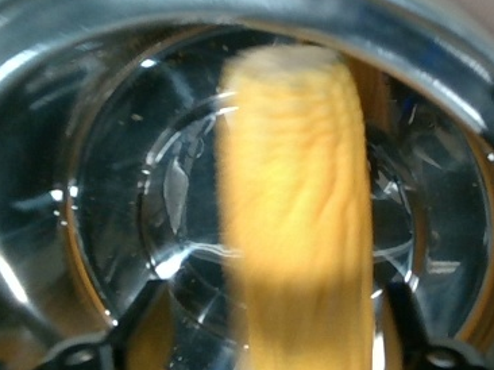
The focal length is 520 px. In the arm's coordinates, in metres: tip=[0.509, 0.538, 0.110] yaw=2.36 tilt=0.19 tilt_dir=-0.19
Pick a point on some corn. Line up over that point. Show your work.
Corn: at (294, 228)
Going straight down, the gripper lands at: (280, 303)
Error right in the picture ≈ 0.004 m
Error up in the picture ≈ 0.025 m
Picture right, in the arm's axes = (cos(yaw), sin(yaw)) = (cos(2.36), sin(2.36)) = (-0.710, 0.704)
Picture up, in the arm's axes = (-sin(yaw), cos(yaw)) = (-0.704, -0.710)
Move = error right * picture right + error up * picture up = 0.004 * (-0.710, 0.704) + 0.025 * (-0.704, -0.710) = (-0.020, -0.015) m
Target = tip + move = (0.509, 0.538) + (-0.020, -0.015) = (0.489, 0.523) m
Length of the move = sqrt((-0.020)^2 + (-0.015)^2) = 0.025 m
Already lined up (within 0.02 m)? 0.025 >= 0.02, so no
